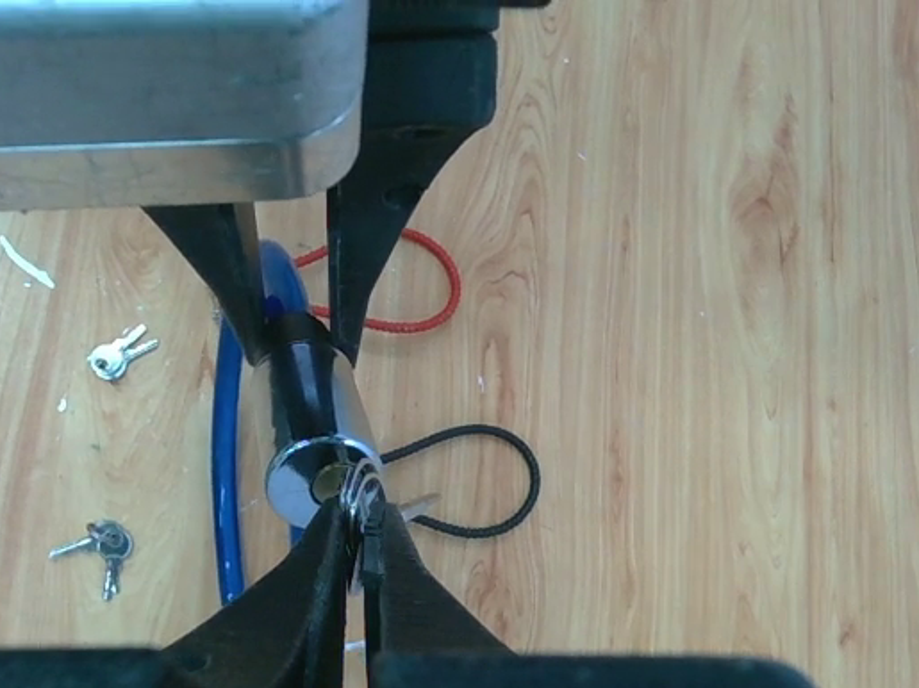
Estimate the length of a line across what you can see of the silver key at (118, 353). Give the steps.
Physical span ≈ 3.1 cm
Edge pixels: (95, 373), (144, 332)
Span in the image = √((144 − 95)² + (373 − 332)²) = 64 px
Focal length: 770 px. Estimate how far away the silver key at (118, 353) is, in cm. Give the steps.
Distance = focal length × physical span ÷ span in the image = 770 × 3.1 ÷ 64 = 37.3 cm
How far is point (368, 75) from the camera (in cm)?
10.7
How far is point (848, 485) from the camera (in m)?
0.503
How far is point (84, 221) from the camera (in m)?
0.381
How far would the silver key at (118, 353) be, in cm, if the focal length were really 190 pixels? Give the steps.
Distance = focal length × physical span ÷ span in the image = 190 × 3.1 ÷ 64 = 9.2 cm
